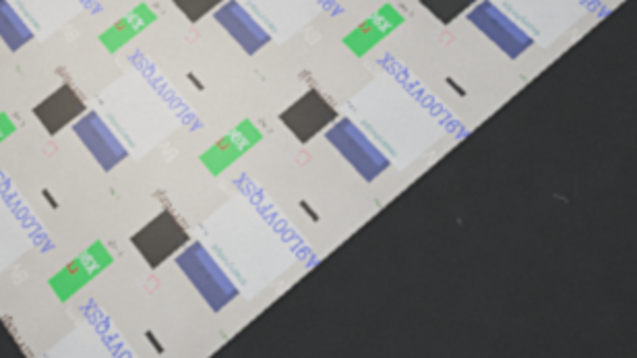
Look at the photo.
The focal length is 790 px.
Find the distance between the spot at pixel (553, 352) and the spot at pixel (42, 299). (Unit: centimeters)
About 21.3 centimeters.
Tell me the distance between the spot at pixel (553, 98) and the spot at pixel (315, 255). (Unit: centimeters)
That's roughly 12.2 centimeters.
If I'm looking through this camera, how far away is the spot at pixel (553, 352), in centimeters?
That's 30.2 centimeters.
